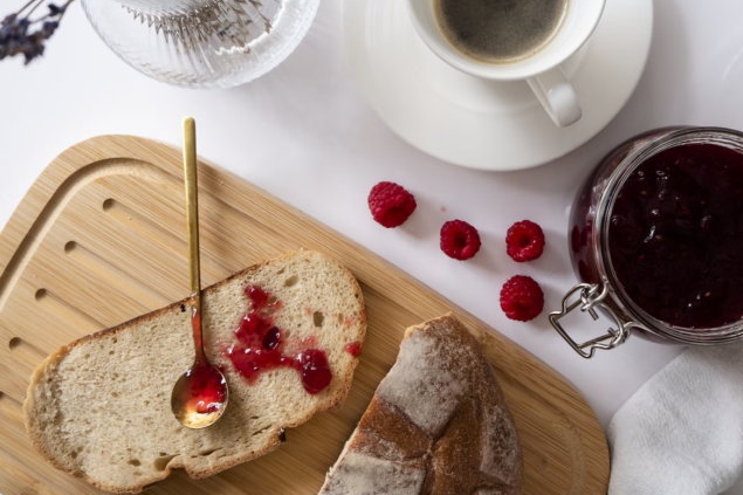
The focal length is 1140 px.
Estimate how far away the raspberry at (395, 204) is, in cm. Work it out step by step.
Edges: (368, 204), (416, 204)
Real size ~ 2.3 cm
Size in pixels = 416 - 368 = 48 px
Distance from the camera = focal length * real size / size in pixels = 1140 * 2.3 / 48 = 54.6 cm
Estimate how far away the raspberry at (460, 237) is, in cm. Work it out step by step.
Edges: (439, 240), (480, 240)
Real size ~ 1.9 cm
Size in pixels = 480 - 439 = 41 px
Distance from the camera = focal length * real size / size in pixels = 1140 * 1.9 / 41 = 52.8 cm
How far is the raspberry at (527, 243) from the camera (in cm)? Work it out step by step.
Edges: (525, 219), (525, 262)
Real size ~ 2.0 cm
Size in pixels = 262 - 219 = 43 px
Distance from the camera = focal length * real size / size in pixels = 1140 * 2.0 / 43 = 53.0 cm
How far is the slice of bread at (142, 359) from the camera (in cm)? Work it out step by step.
Edges: (34, 447), (365, 305)
Real size ~ 17.1 cm
Size in pixels = sqrt((365 - 34)**2 + (447 - 305)**2) = 360 px
Distance from the camera = focal length * real size / size in pixels = 1140 * 17.1 / 360 = 54.1 cm
